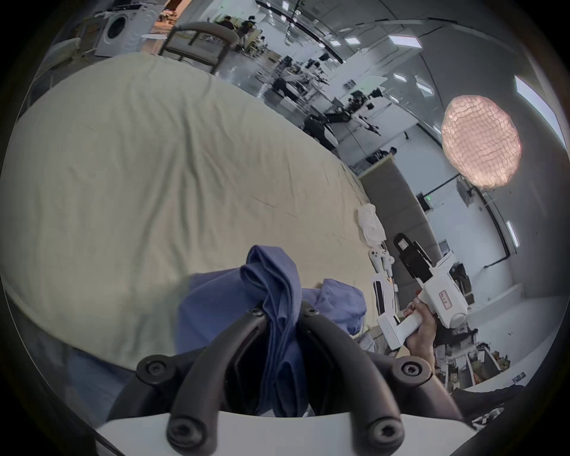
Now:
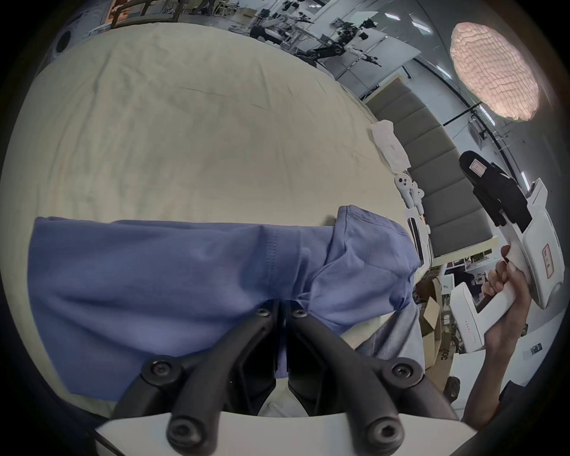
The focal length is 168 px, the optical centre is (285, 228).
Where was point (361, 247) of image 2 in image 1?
[332, 299]
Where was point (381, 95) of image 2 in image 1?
[373, 173]
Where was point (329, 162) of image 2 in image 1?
[322, 250]
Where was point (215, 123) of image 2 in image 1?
[270, 230]
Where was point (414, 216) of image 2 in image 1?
[380, 279]
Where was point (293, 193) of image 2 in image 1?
[302, 271]
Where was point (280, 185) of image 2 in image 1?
[297, 267]
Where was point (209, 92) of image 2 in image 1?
[264, 202]
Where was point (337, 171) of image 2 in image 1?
[326, 255]
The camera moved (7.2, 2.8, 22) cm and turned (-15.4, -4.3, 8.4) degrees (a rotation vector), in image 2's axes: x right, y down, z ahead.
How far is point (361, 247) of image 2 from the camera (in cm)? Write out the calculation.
Same point in image 1: (332, 299)
Lens distortion: too large to triangulate
Depth by eye ≈ 16.2 cm
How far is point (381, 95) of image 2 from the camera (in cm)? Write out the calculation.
Same point in image 1: (373, 173)
Lens distortion: too large to triangulate
Depth by eye ≈ 79.8 cm
